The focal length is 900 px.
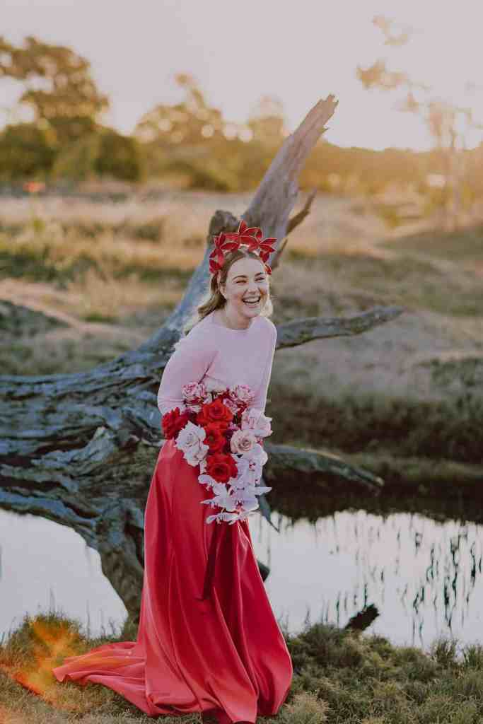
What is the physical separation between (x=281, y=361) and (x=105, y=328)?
272 centimetres

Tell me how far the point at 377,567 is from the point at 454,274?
41.5 ft

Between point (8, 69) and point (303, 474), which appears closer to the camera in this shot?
point (303, 474)

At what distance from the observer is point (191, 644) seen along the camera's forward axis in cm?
418

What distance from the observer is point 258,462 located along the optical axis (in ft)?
13.4

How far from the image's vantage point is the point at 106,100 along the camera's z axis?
48.2 m

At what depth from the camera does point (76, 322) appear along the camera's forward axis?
1346 cm

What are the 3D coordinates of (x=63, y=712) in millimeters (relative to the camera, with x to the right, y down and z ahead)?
(-834, 1641, 4199)

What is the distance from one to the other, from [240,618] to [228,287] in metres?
1.57

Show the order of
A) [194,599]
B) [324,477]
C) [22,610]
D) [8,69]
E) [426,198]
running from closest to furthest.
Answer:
[194,599] < [22,610] < [324,477] < [426,198] < [8,69]

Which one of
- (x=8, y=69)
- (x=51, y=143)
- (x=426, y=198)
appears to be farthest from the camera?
(x=8, y=69)

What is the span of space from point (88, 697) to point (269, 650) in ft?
2.97

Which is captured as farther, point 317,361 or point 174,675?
point 317,361

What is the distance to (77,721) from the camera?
13.4 feet

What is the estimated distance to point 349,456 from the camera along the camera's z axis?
9.17 meters

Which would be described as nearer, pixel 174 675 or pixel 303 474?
pixel 174 675

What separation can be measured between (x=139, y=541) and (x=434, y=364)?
6.89 metres

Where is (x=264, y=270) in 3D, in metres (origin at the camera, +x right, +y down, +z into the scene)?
(0.11, -0.43, 4.16)

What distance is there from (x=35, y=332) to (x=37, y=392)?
21.2 feet

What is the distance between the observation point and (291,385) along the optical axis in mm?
11297

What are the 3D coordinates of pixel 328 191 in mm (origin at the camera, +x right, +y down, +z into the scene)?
(3613, -7094, 37250)

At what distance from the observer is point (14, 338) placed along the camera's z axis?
1238 cm

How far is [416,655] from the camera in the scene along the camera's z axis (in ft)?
16.8
